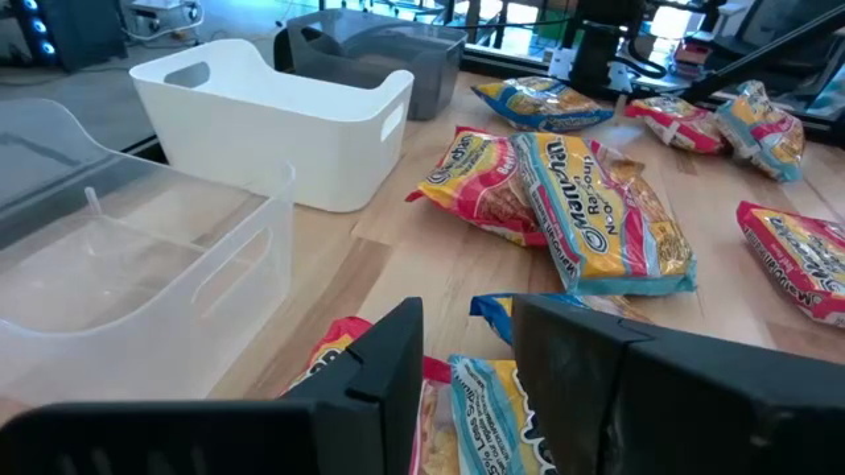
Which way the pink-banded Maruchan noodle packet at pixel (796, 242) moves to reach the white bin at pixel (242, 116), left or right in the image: left.
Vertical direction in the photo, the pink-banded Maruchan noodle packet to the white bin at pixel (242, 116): up.
